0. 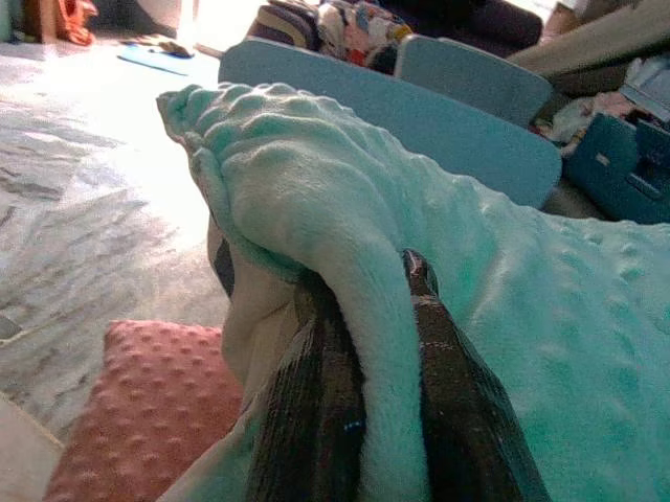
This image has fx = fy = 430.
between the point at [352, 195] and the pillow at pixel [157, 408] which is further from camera the pillow at pixel [157, 408]
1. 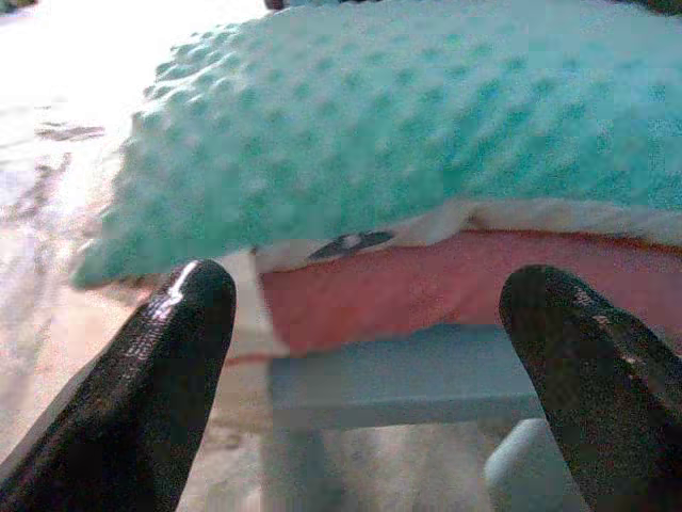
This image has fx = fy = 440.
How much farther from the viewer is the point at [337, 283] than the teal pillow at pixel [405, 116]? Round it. 0.04 m
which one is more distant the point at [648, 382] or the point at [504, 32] the point at [504, 32]
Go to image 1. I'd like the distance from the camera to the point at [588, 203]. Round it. 0.20 m
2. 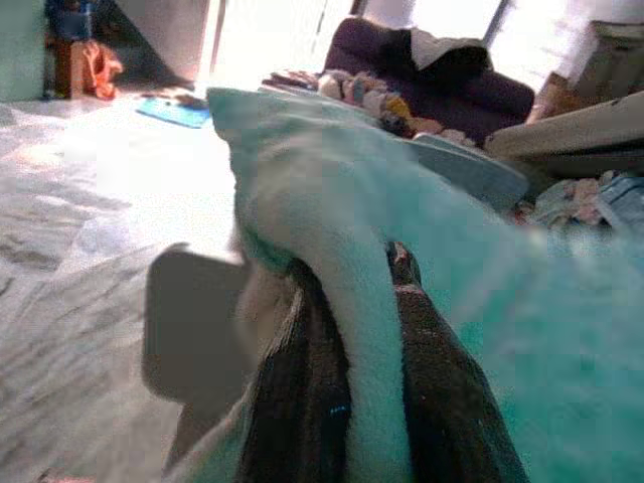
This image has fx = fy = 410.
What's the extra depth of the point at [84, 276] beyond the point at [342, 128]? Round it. 1.07 m
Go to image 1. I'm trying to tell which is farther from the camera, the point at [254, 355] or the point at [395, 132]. the point at [254, 355]
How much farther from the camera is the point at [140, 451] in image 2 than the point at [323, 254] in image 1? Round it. 0.65 m
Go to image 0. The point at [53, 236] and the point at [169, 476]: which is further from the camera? the point at [53, 236]
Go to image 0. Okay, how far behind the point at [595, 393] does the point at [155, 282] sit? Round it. 0.91 m
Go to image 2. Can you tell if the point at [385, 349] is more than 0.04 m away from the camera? yes
